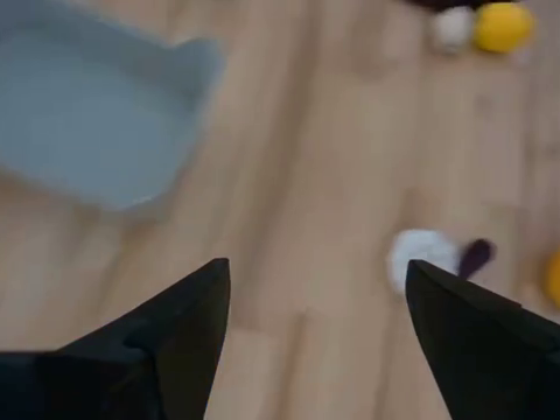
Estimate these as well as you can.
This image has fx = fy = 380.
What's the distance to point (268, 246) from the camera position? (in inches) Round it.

12 in

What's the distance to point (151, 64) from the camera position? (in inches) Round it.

13 in

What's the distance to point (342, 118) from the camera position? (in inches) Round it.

15 in

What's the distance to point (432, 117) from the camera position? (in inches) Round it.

16 in

